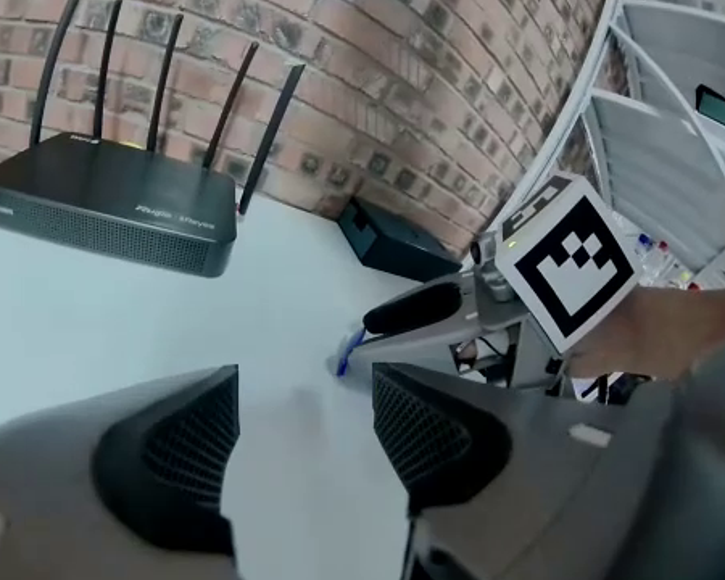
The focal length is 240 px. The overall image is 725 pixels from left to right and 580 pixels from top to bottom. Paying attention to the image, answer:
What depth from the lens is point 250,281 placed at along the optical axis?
230 millimetres

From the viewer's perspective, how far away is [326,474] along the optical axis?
5.86 inches

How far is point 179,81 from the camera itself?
0.21 metres

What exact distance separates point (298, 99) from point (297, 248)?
9.75 inches

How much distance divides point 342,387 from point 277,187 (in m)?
0.36

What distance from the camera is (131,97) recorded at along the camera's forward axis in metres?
0.18

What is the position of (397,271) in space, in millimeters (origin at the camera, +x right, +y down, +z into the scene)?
(64, -33, 455)

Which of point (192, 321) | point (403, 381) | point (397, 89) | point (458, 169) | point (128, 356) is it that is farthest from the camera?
point (458, 169)

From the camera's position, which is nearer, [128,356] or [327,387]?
[128,356]

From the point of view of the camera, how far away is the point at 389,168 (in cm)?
46.0

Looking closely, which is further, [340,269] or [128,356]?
[340,269]

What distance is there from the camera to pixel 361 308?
314 mm

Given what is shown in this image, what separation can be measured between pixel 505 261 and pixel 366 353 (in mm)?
105

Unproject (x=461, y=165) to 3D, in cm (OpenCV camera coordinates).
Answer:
(24.5, -28.3, 52.6)

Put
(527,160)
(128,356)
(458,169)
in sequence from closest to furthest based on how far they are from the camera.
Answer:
1. (128,356)
2. (458,169)
3. (527,160)

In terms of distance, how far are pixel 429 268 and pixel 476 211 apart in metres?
0.31

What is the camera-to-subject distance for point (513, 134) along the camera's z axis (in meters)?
0.52

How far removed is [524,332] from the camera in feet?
0.44

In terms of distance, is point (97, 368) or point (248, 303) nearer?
point (97, 368)

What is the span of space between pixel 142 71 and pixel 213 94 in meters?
0.12

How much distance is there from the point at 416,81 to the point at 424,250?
31.5 cm

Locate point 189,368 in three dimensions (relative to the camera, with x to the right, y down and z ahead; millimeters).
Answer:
(-112, 57, 136)

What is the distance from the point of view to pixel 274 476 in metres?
0.13
